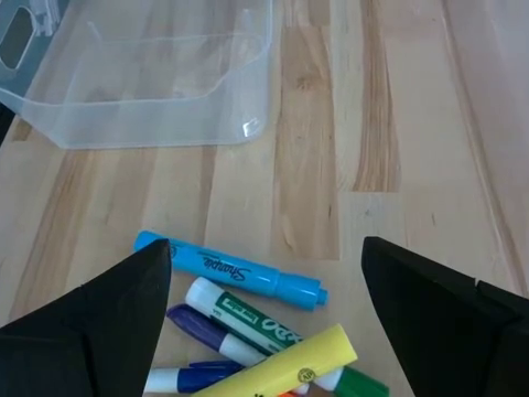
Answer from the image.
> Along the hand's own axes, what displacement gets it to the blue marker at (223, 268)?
Left: 2.2cm, then down: 5.8cm, then forward: 8.7cm.
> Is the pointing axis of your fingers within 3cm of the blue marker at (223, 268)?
No.
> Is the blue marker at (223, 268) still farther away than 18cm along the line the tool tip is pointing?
No.
